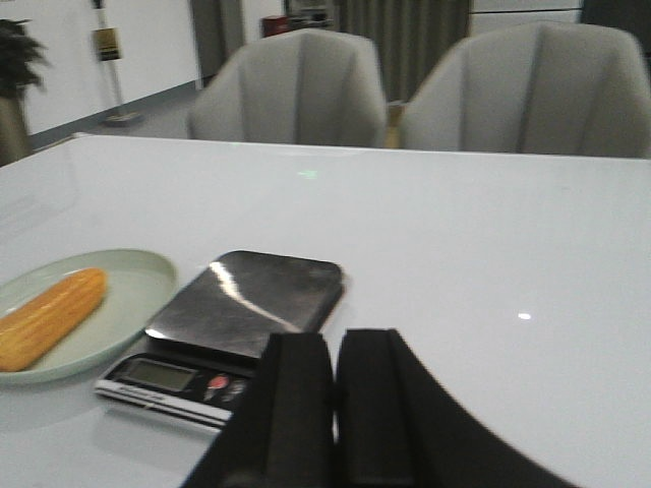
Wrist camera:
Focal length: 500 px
In this image, the depth of the spot at pixel (108, 438) is roughly 36.4 cm.
The range from the camera to the spot at pixel (644, 462) is 31.4 cm.
The camera is separated from the spot at pixel (151, 304) by 49.8 cm.
The range from the camera to the spot at pixel (500, 44) is 105.9 cm.
From the viewpoint of this photo, the spot at pixel (416, 399) is 8.3 cm away.
